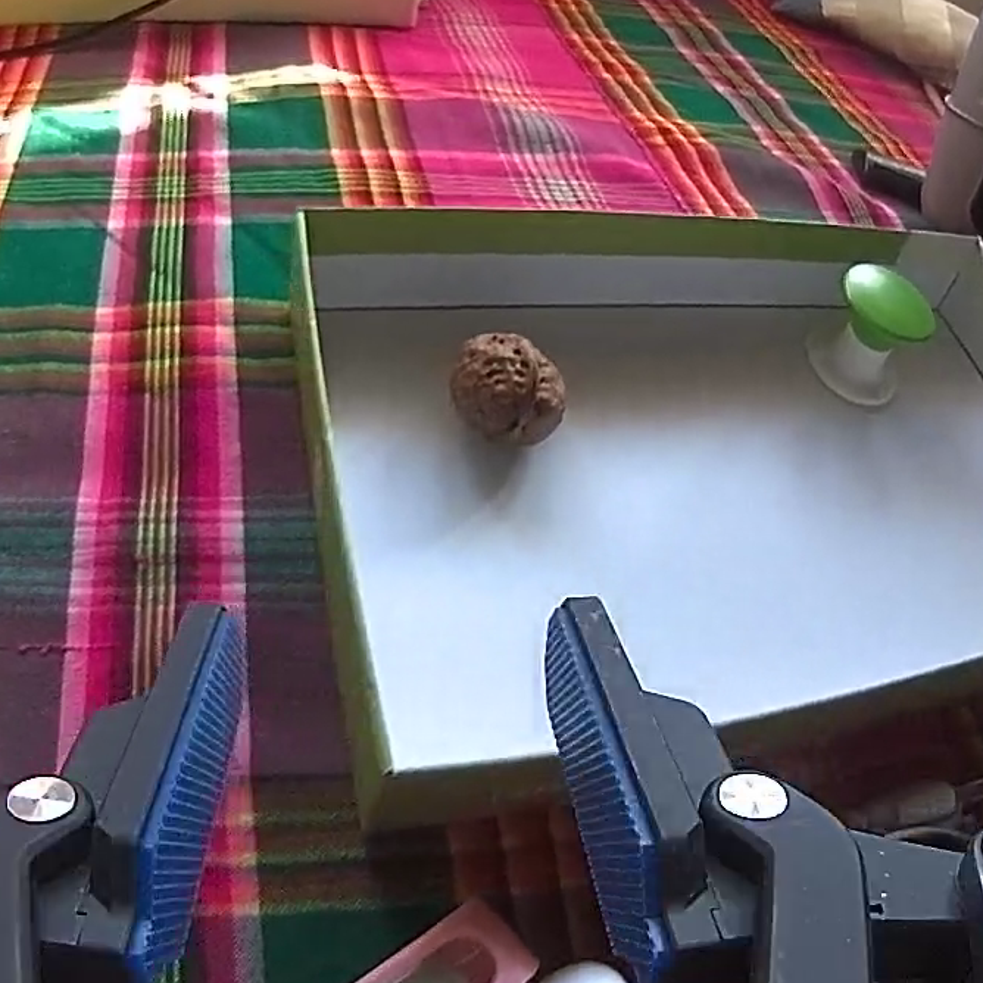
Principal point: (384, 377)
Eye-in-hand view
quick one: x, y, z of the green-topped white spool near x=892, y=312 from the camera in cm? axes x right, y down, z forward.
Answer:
(14.9, -2.4, 23.9)
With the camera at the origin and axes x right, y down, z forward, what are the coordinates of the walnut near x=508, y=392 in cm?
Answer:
(2.8, 0.0, 21.1)
